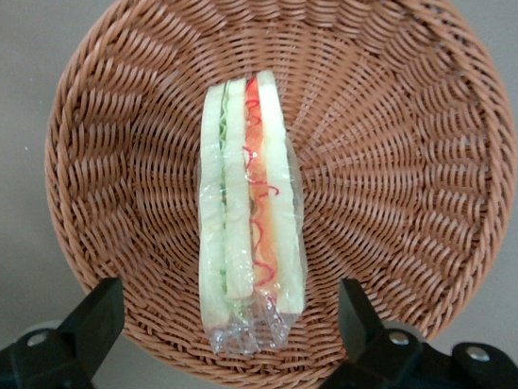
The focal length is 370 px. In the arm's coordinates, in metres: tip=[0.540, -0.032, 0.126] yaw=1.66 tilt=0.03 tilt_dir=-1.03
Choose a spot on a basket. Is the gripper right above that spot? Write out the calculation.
Basket: pixel (409, 124)
Spot straight below the gripper: (234, 281)
Offset right in the image ≈ 0.116 m
Offset up in the image ≈ 0.064 m
Image right, in the arm's axes = (cos(yaw), sin(yaw)) = (cos(1.66), sin(1.66)) = (-0.089, 0.996)
Image up, in the arm's axes = (-sin(yaw), cos(yaw)) = (-0.996, -0.089)
Move = offset right × image right + offset up × image up = 0.116 × (-0.089, 0.996) + 0.064 × (-0.996, -0.089) = (-0.074, 0.110) m
Target = tip + move = (0.540, -0.032) + (-0.074, 0.110) = (0.466, 0.078) m
Distance to move = √((-0.074)² + 0.110²) = 0.133 m
Lined up (within 0.02 m)? 0.133 ≥ 0.02, so no
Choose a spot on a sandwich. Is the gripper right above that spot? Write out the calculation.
Sandwich: pixel (246, 210)
Spot straight below the gripper: (234, 281)
Offset right in the image ≈ 0.004 m
Offset up in the image ≈ 0.026 m
Image right, in the arm's axes = (cos(yaw), sin(yaw)) = (cos(1.66), sin(1.66)) = (-0.089, 0.996)
Image up, in the arm's axes = (-sin(yaw), cos(yaw)) = (-0.996, -0.089)
Move = offset right × image right + offset up × image up = 0.004 × (-0.089, 0.996) + 0.026 × (-0.996, -0.089) = (-0.026, 0.002) m
Target = tip + move = (0.540, -0.032) + (-0.026, 0.002) = (0.514, -0.030) m
Distance to move = √((-0.026)² + 0.002²) = 0.026 m
Lined up (within 0.02 m)? 0.026 ≥ 0.02, so no
